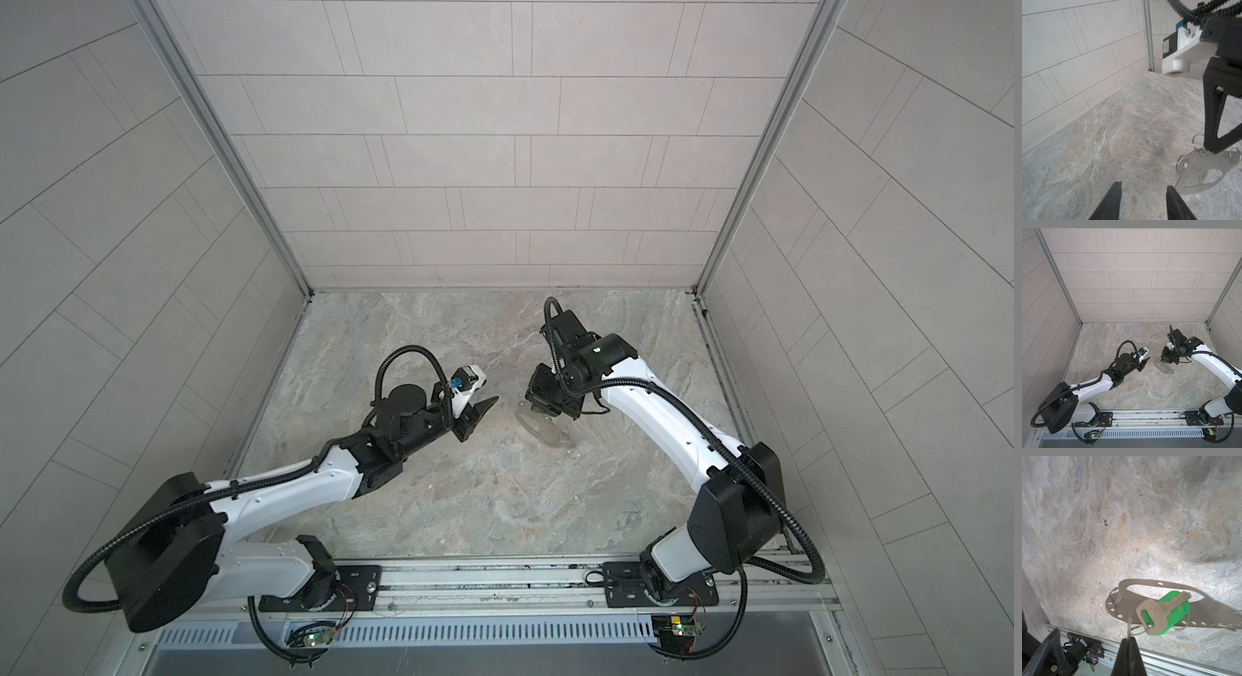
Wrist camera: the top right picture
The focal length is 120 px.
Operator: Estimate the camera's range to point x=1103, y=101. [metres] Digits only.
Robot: 0.601
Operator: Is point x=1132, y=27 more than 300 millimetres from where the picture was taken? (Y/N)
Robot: Y.
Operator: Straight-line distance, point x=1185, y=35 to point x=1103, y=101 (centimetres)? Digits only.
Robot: 49.8
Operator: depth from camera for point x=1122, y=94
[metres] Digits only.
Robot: 0.613
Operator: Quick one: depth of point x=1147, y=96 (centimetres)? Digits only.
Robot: 55.9
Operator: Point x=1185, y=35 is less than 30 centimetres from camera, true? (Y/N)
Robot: Y.
